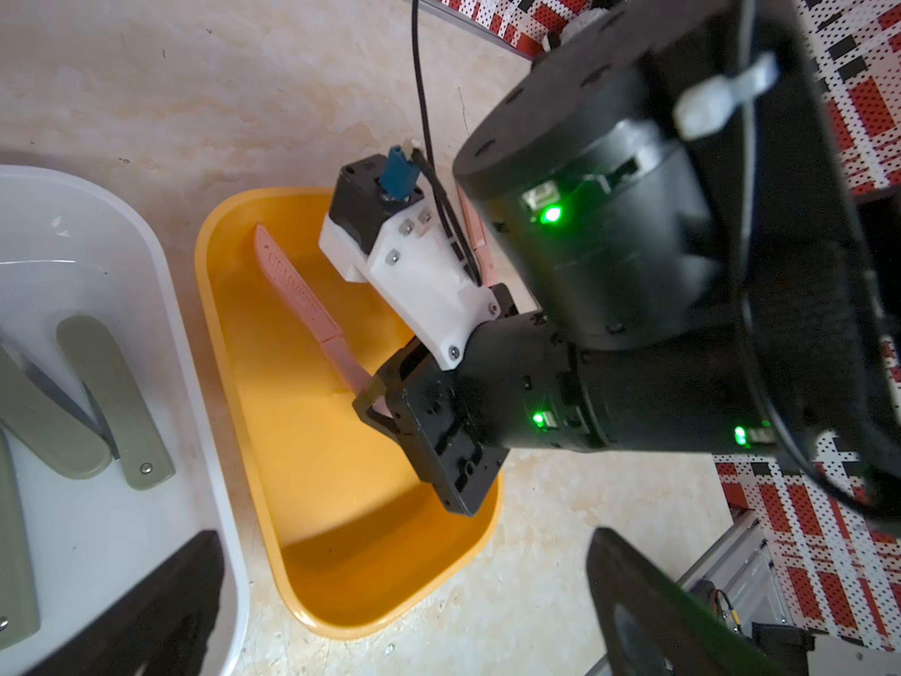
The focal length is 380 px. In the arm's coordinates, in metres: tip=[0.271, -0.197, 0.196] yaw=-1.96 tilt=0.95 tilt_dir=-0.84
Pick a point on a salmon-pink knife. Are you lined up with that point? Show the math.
Salmon-pink knife: at (302, 298)
Spot straight below the gripper: (276, 515)
Offset right in the image ≈ 0.005 m
Offset up in the image ≈ 0.119 m
Image right, in the arm's axes = (cos(yaw), sin(yaw)) = (cos(-1.96), sin(-1.96)) = (-0.379, -0.925)
Image up, in the arm's axes = (-sin(yaw), cos(yaw)) = (0.925, -0.379)
Move = offset right × image right + offset up × image up = 0.005 × (-0.379, -0.925) + 0.119 × (0.925, -0.379) = (0.108, -0.050) m
New position = tip + move = (0.271, -0.197) + (0.108, -0.050) = (0.379, -0.247) m
Distance to move = √(0.108² + (-0.050)²) = 0.119 m
Lined up (within 0.02 m)? 0.119 ≥ 0.02, so no
